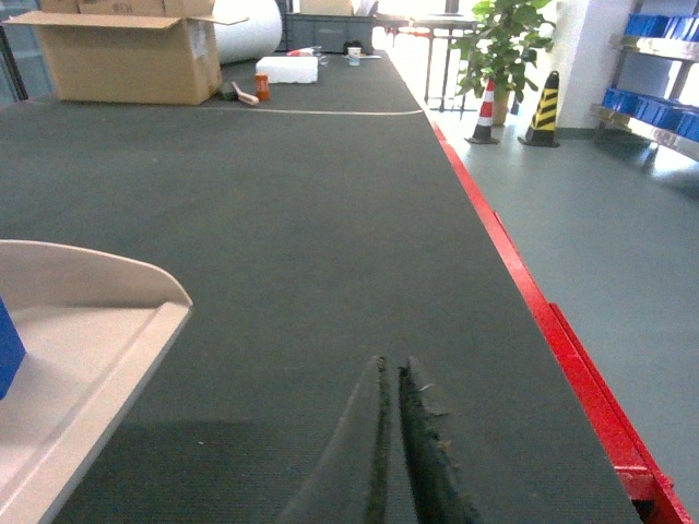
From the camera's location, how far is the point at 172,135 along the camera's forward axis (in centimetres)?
110.7

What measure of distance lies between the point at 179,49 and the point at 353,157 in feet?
2.47

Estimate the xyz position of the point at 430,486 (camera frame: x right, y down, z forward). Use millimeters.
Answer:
(11, 34, 67)

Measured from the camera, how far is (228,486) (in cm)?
31.7

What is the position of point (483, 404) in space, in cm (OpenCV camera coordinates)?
(11.3, 12.1, 39.0)

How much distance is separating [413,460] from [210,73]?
167.1 centimetres

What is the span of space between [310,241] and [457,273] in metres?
0.22

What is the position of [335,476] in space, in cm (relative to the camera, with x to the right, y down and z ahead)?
(-0.3, 3.1, 6.4)

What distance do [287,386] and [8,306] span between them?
22.2 cm

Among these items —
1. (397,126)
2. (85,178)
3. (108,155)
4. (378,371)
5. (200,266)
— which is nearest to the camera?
(378,371)

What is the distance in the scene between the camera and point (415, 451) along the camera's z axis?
77 millimetres

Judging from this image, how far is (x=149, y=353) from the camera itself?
0.909 feet

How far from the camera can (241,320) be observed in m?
0.48

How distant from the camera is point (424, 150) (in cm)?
105.5

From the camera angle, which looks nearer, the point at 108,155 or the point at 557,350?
the point at 557,350

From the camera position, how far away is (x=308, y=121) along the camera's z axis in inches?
49.74

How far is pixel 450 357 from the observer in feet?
1.46

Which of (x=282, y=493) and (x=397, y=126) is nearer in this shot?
(x=282, y=493)

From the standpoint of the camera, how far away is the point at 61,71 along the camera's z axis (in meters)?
1.37

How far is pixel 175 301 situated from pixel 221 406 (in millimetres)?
114

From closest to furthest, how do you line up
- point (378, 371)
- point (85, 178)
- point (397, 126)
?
point (378, 371) < point (85, 178) < point (397, 126)

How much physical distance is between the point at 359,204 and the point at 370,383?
71.1cm

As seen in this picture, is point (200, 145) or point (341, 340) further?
point (200, 145)
